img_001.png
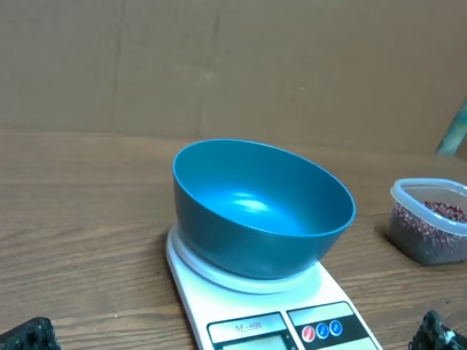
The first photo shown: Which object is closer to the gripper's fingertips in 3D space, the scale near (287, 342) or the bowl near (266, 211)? the scale
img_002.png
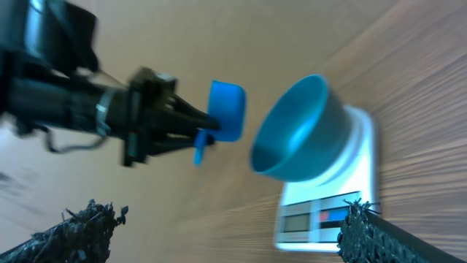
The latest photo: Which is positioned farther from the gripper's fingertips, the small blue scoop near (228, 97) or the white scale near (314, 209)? the white scale
